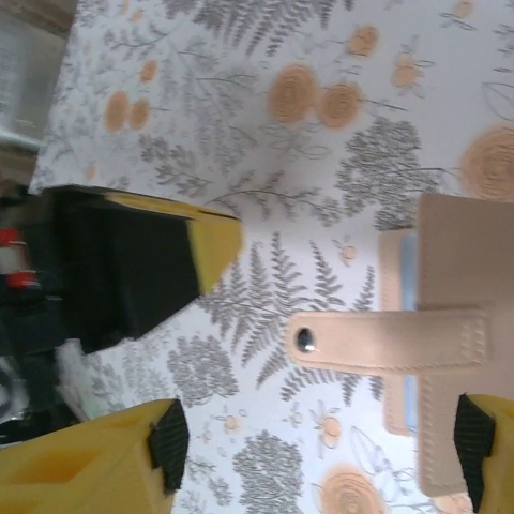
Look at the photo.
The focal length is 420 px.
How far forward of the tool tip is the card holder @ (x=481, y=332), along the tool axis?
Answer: Looks like 59 mm.
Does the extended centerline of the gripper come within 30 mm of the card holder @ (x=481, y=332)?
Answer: nope
